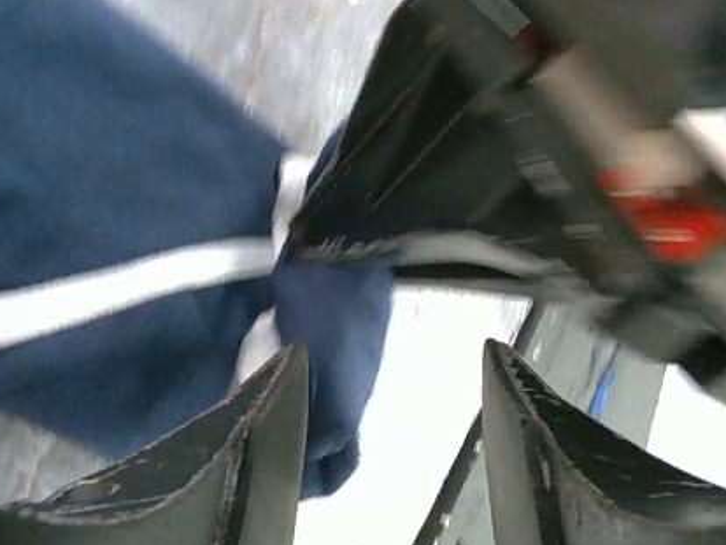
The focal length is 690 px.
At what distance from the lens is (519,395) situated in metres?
0.110

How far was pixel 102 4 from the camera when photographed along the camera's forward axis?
0.566ft

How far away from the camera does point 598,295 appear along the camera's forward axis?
10.1cm

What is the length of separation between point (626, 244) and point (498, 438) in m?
0.042

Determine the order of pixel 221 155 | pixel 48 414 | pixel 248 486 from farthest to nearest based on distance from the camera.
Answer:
pixel 221 155, pixel 48 414, pixel 248 486

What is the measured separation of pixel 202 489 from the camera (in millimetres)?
76

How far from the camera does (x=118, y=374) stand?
0.520 ft

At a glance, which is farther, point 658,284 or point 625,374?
point 625,374

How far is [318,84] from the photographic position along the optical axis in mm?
225

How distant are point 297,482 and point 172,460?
4.7 centimetres

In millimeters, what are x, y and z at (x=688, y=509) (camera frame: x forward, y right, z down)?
(64, 32, 23)

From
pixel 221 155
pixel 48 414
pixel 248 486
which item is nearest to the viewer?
pixel 248 486

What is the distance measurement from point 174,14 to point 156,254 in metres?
0.069

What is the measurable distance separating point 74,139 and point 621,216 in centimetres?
12.3

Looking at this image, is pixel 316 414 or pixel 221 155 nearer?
pixel 316 414

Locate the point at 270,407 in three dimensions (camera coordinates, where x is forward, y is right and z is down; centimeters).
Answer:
(10.8, -1.4, 2.1)

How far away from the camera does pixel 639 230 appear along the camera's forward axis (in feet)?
0.308

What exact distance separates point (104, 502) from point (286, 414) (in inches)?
1.96

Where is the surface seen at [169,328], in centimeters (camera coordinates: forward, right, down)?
(16.8, -4.6, 1.4)

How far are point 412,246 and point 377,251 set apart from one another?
0.043 feet

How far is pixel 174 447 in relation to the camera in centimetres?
9.2

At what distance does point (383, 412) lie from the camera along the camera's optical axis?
22.2 centimetres

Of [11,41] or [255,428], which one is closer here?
[255,428]
